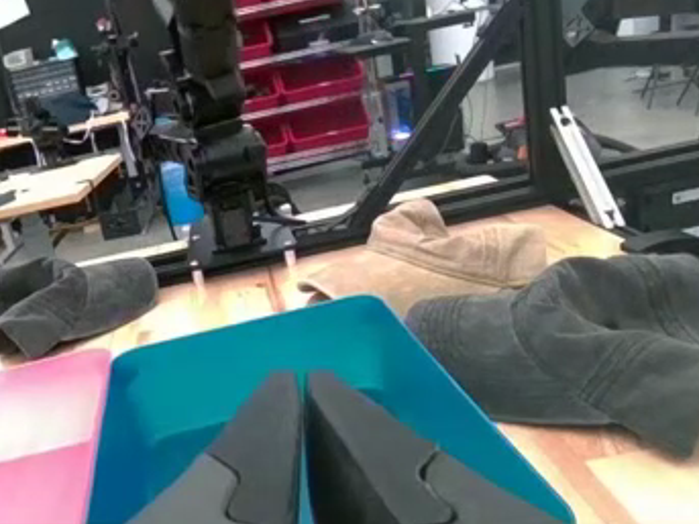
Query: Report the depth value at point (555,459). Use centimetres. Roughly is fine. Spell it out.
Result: thirty-eight centimetres
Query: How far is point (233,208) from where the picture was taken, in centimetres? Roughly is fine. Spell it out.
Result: seventy-four centimetres
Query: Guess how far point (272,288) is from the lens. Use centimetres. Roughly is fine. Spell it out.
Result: sixty-eight centimetres
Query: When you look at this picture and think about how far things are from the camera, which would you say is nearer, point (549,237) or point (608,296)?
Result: point (608,296)
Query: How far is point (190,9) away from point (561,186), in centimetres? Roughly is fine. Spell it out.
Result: forty-five centimetres
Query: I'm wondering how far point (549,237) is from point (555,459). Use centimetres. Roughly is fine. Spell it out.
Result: thirty-seven centimetres
